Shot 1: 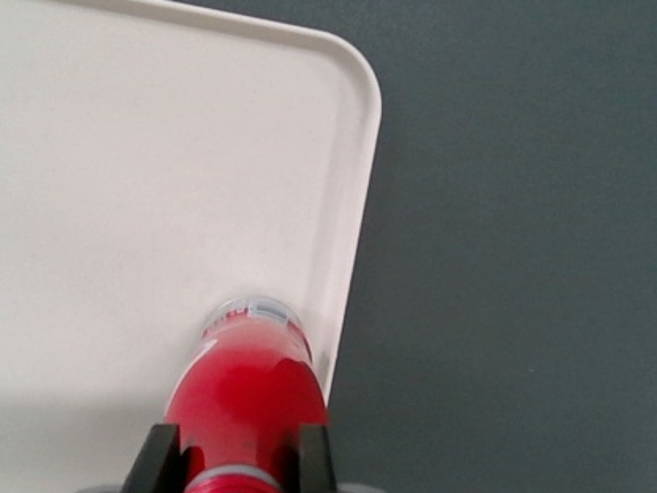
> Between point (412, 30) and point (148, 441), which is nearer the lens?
point (148, 441)
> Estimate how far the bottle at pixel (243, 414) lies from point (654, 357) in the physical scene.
26.8 cm
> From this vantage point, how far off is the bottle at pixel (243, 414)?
14.6 cm
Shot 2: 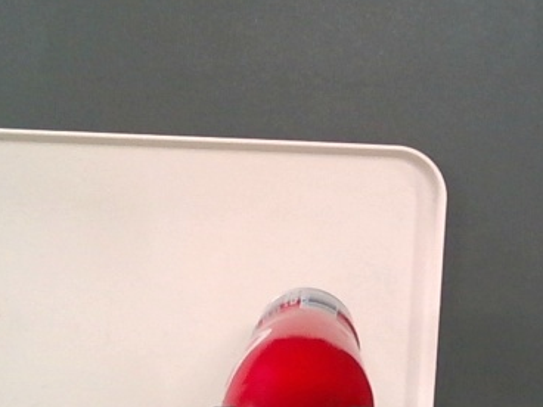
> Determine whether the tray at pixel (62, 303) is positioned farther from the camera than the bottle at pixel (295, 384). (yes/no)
yes
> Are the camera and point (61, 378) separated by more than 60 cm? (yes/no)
no
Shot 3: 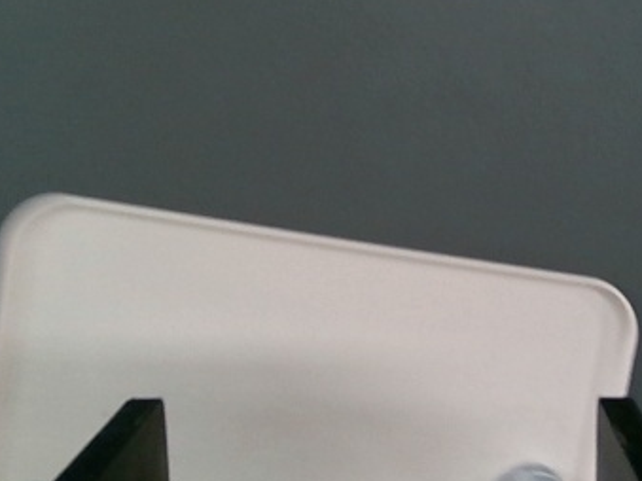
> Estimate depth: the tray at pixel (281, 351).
42.8 cm
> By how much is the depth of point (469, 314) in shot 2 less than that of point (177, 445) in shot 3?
6.2 cm
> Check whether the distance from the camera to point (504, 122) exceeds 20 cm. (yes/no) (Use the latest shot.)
yes
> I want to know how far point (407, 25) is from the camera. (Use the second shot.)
37.8 cm
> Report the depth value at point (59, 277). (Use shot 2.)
39.3 cm
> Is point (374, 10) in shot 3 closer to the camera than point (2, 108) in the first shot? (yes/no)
no
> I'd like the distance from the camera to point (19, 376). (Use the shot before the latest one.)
39.5 cm
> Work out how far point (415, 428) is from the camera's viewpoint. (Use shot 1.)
31.0 cm
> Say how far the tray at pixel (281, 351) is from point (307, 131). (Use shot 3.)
12.5 cm
